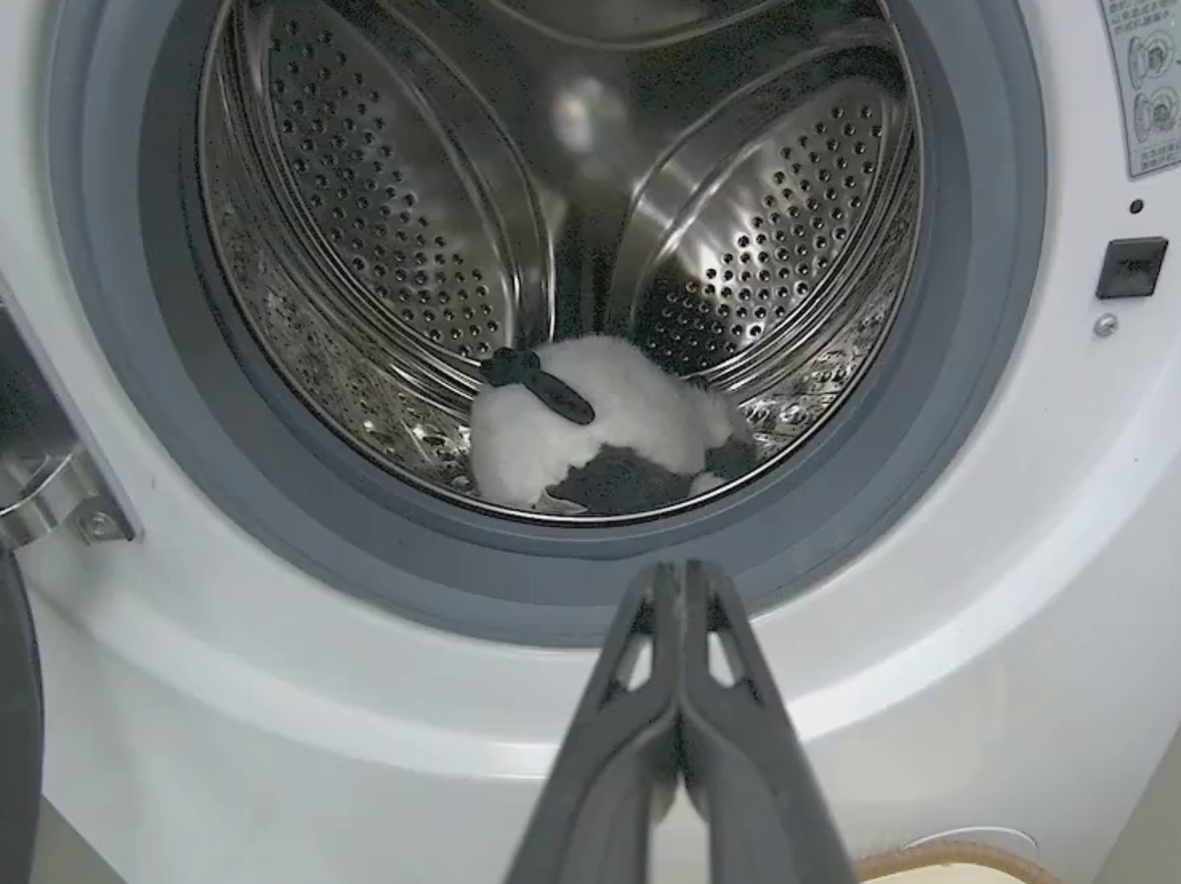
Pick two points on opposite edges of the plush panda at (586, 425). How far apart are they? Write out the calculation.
True size ~ 19.6 cm
Edge pixels: (471, 425), (747, 425)
Size in pixels = 747 - 471 = 276 px
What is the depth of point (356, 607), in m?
0.361
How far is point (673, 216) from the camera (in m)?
0.650
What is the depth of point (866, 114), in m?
0.617
